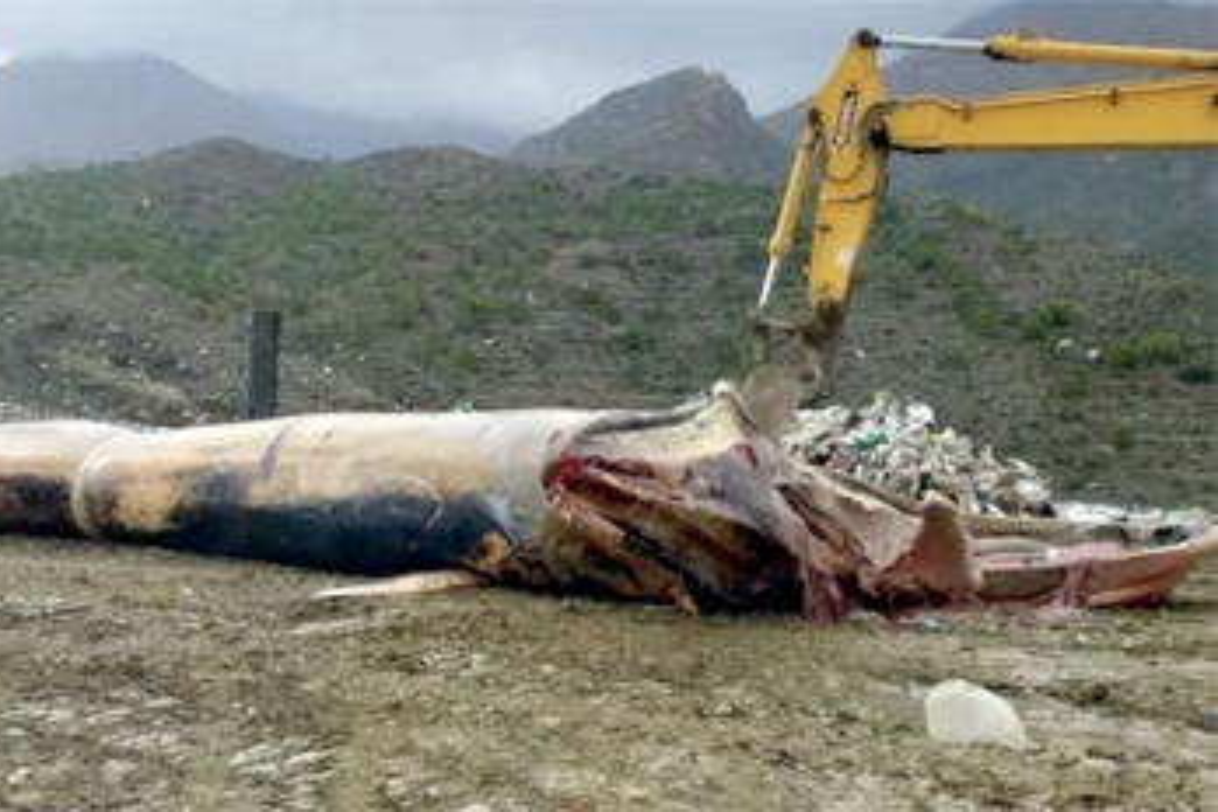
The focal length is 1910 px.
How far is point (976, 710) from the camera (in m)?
5.062
